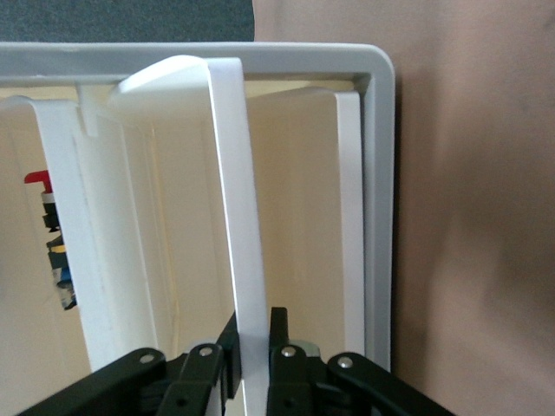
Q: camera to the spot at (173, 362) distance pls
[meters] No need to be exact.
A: 0.11 m
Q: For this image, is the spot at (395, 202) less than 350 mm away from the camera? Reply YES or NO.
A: YES
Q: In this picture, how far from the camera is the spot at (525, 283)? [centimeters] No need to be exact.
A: 11 cm
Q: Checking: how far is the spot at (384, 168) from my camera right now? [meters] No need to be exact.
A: 0.18 m
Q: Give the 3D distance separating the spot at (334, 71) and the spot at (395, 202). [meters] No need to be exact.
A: 0.08 m
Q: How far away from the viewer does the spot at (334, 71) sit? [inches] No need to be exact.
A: 6 in
